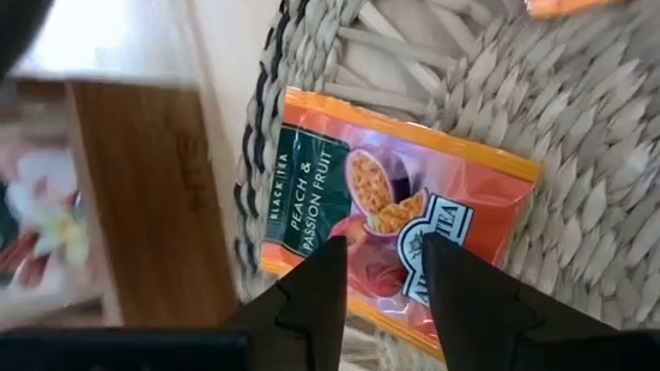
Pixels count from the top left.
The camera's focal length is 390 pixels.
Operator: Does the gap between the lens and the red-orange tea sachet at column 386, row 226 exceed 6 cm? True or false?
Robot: True.
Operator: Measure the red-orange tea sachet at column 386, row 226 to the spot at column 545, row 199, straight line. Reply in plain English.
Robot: approx 4.0 cm
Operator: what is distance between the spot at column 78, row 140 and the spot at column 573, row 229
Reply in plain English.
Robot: It's about 13.8 cm.
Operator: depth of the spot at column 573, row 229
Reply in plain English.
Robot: Roughly 8.1 cm.
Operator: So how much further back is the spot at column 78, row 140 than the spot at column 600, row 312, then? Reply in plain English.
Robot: Close to 4.1 cm.
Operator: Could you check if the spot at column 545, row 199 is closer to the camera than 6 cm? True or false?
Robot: False.
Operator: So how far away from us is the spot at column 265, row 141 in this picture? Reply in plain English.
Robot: That's 13.0 cm.
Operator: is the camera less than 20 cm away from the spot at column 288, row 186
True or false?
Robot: True.
